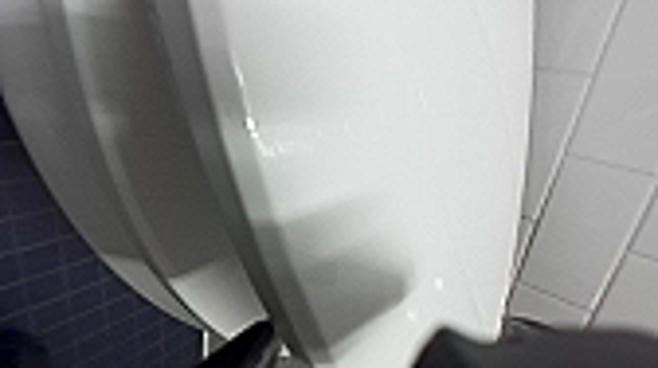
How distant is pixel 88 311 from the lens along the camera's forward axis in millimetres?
581

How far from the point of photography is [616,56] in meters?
0.354

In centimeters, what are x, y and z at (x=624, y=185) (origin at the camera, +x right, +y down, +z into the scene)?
(31.9, -0.8, 37.1)

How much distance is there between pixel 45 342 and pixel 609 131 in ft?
2.617

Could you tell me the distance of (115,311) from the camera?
24.41 inches

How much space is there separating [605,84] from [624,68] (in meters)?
0.020

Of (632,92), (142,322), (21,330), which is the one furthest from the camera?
(142,322)

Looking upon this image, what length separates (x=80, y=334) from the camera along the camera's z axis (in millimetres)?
584

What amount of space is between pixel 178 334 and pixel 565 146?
2.524 ft

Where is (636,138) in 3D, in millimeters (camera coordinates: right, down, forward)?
(315, -55, 352)

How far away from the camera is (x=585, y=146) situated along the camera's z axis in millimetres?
373

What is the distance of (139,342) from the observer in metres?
0.677

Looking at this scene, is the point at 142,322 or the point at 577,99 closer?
the point at 577,99

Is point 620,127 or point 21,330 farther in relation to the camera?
point 21,330

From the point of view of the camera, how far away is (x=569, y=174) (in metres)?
0.390

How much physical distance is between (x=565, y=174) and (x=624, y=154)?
0.054 meters

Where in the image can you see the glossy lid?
[393,146]

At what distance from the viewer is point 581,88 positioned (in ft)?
1.220
